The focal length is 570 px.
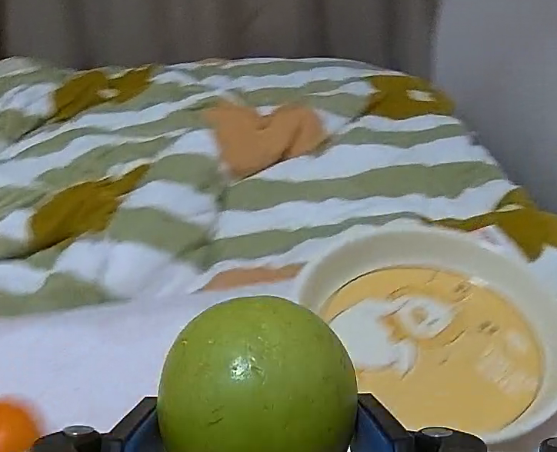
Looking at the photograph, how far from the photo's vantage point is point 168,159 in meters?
0.854

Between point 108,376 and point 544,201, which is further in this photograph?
point 544,201

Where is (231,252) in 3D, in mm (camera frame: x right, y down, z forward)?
(-62, 35, 762)

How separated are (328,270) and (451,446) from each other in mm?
308

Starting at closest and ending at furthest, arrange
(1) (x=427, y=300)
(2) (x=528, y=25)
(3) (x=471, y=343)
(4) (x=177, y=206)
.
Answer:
(3) (x=471, y=343)
(1) (x=427, y=300)
(4) (x=177, y=206)
(2) (x=528, y=25)

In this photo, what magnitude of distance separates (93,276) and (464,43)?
3.318 ft

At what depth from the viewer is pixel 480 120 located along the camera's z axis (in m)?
1.238

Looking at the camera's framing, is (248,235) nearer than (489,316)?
No

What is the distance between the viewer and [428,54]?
141.6 cm

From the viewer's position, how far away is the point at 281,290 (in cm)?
44.3

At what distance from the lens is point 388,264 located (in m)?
0.437

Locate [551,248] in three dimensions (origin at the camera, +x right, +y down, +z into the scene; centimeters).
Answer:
(31.3, 2.1, 60.6)

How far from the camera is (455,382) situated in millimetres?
351

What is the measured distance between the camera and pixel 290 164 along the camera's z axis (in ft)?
3.097

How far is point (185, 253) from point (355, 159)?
14.10 inches

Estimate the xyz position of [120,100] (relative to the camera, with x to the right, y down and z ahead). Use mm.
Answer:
(-324, -265, 1144)

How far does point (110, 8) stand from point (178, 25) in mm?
178

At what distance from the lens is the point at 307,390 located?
0.119 metres

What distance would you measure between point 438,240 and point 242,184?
1.658ft

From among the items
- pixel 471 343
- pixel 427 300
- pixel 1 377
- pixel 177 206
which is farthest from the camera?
pixel 177 206

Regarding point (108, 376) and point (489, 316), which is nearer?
point (108, 376)

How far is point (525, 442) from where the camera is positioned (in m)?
0.316

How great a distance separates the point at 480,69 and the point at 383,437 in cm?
123.5
